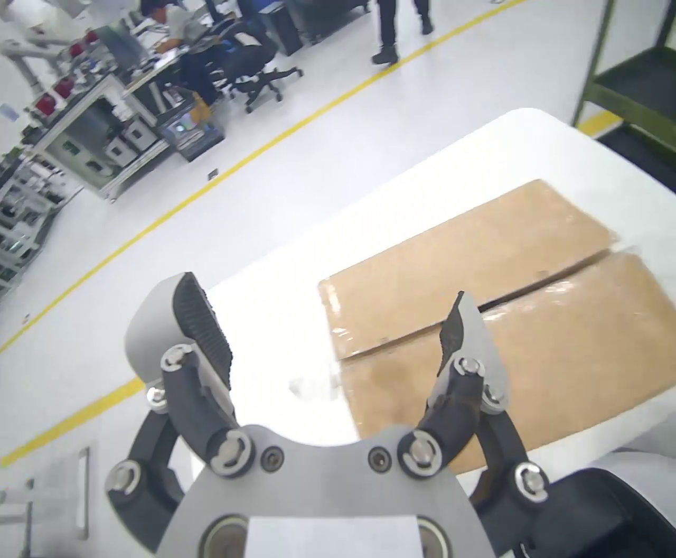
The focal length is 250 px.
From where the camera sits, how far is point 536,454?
0.305m

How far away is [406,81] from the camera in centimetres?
181.1

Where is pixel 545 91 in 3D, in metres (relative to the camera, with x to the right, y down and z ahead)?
(1.245, -1.090, 1.318)

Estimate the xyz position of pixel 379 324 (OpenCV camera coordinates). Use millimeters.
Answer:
(59, 49, 291)

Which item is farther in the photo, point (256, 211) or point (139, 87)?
point (139, 87)

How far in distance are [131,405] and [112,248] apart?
5.513 ft

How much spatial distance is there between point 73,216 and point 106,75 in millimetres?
2142

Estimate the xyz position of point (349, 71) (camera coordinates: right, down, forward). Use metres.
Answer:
(0.184, -1.860, 2.156)

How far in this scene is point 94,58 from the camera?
2.113 metres

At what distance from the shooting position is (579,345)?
0.209 metres

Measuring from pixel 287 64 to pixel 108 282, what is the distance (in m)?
2.916

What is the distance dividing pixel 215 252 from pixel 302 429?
1552 millimetres

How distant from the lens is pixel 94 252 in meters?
2.459

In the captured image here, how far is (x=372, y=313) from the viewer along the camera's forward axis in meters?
0.302

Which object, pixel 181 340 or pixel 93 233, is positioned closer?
pixel 181 340

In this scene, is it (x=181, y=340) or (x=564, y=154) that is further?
(x=564, y=154)

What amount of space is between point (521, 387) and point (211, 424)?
25.6 centimetres

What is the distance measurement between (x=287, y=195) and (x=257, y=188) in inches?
12.16

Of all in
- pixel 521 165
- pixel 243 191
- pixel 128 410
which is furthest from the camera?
pixel 243 191

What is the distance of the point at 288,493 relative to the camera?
0.053m

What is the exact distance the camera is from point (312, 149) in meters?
1.838

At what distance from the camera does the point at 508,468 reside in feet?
0.212

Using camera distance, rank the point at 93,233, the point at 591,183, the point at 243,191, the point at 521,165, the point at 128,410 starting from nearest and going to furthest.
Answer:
the point at 591,183
the point at 521,165
the point at 128,410
the point at 243,191
the point at 93,233
